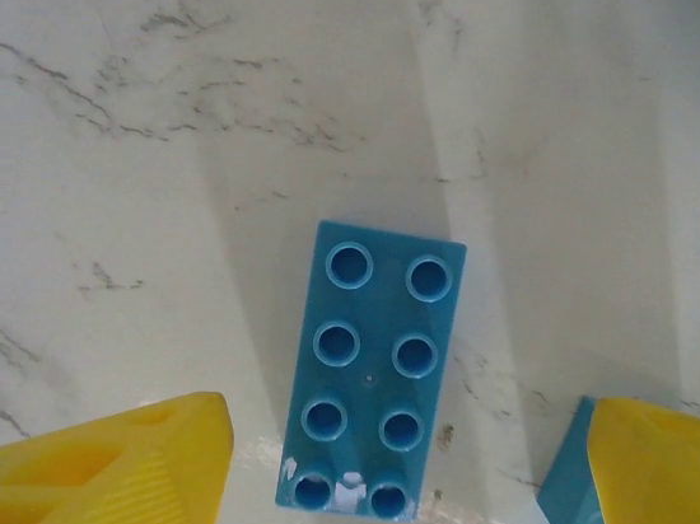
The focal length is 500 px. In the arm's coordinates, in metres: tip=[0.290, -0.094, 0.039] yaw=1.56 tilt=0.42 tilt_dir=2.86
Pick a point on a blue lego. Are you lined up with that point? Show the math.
Blue lego: at (383, 288)
Where the gripper would land: (405, 403)
Error right in the picture ≈ -0.004 m
Error up in the picture ≈ 0.024 m
Picture right, in the arm's axes = (cos(yaw), sin(yaw)) = (cos(1.56), sin(1.56)) = (0.011, 1.000)
Picture up, in the arm's axes = (-sin(yaw), cos(yaw)) = (-1.000, 0.011)
Move = error right · picture right + error up · picture up = -0.004 · (0.011, 1.000) + 0.024 · (-1.000, 0.011) = (-0.024, -0.004) m
Goal = tip + move = (0.290, -0.094) + (-0.024, -0.004) = (0.266, -0.098) m
Length of the move = √((-0.024)² + (-0.004)²) = 0.024 m
Lined up (within 0.02 m)? 0.024 ≥ 0.02, so no
